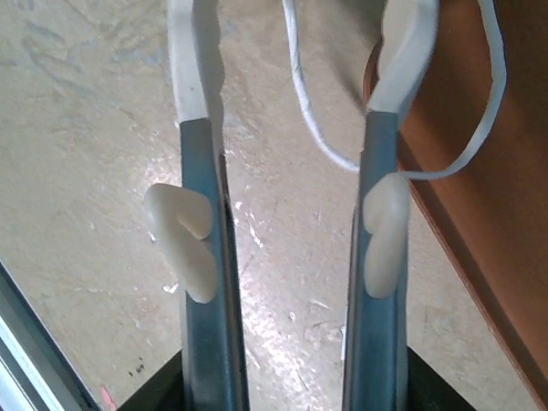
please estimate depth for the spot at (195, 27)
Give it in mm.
approx. 96 millimeters
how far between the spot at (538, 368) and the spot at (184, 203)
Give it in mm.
approx. 188 millimeters
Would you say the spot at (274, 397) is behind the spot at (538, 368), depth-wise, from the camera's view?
yes
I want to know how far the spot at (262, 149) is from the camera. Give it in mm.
approx. 211 millimeters
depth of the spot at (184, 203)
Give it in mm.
approx. 82 millimeters
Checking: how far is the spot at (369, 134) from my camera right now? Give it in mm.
approx. 87 millimeters
